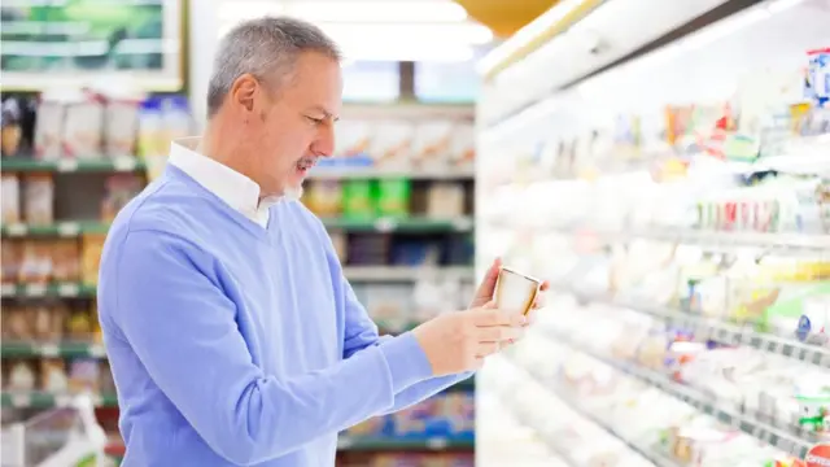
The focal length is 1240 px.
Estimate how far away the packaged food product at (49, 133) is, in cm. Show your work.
Edge pixels: (51, 101), (46, 159)
Real size ≈ 31.1 cm
Apparent size = √((51 - 46)² + (159 - 101)²) = 58 px
Distance from the camera = focal length × real size / apparent size = 1240 × 31.1 / 58 = 664.9 cm
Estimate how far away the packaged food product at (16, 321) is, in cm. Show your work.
Edge pixels: (18, 305), (18, 340)
Real size ≈ 18.6 cm
Apparent size = 340 - 305 = 35 px
Distance from the camera = focal length × real size / apparent size = 1240 × 18.6 / 35 = 659.0 cm
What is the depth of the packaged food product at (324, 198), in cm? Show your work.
Edge pixels: (302, 197), (342, 197)
Real size ≈ 22.1 cm
Apparent size = 342 - 302 = 40 px
Distance from the camera = focal length × real size / apparent size = 1240 × 22.1 / 40 = 685.1 cm
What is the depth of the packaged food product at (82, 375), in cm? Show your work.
Edge pixels: (84, 358), (84, 391)
Real size ≈ 18.1 cm
Apparent size = 391 - 358 = 33 px
Distance from the camera = focal length × real size / apparent size = 1240 × 18.1 / 33 = 680.1 cm
